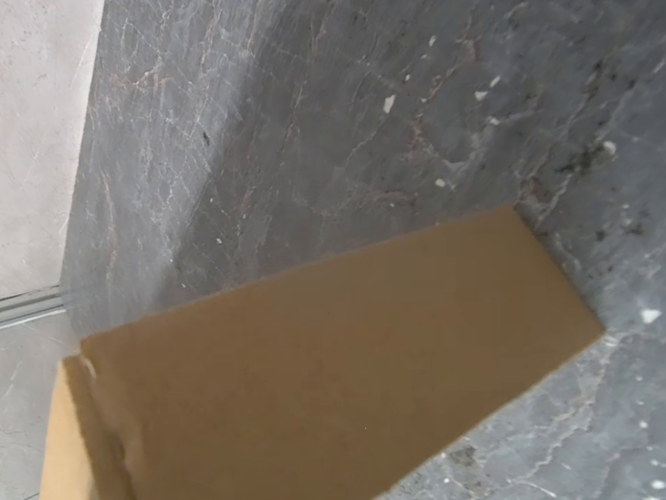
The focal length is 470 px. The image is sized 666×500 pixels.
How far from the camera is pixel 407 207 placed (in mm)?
217

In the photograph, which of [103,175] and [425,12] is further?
[103,175]

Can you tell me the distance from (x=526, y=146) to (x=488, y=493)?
5.22 inches

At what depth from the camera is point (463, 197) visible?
7.92 inches

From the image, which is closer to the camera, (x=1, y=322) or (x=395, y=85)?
(x=395, y=85)

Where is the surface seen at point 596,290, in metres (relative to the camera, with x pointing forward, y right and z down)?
(0.178, 0.080, 0.014)

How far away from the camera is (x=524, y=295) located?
161mm

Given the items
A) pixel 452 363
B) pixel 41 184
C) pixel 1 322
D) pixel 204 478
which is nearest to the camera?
pixel 204 478

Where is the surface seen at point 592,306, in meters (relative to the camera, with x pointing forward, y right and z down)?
(0.179, 0.080, 0.019)

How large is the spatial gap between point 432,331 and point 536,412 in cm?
9.1

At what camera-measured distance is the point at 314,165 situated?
248 mm

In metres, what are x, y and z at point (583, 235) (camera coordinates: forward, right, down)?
(0.177, 0.076, -0.003)

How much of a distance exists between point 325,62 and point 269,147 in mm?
55

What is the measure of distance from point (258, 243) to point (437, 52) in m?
0.14

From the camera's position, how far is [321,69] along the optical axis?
236 mm

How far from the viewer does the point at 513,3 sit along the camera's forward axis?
18.0 cm

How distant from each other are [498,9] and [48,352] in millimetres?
770

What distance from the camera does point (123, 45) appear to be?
14.35 inches

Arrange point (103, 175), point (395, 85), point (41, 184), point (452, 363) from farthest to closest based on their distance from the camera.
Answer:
point (41, 184) > point (103, 175) > point (395, 85) > point (452, 363)

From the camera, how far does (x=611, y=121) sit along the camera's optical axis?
168mm

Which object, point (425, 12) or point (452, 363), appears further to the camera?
point (425, 12)

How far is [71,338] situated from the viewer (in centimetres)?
72.3

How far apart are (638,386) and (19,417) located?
0.76 m
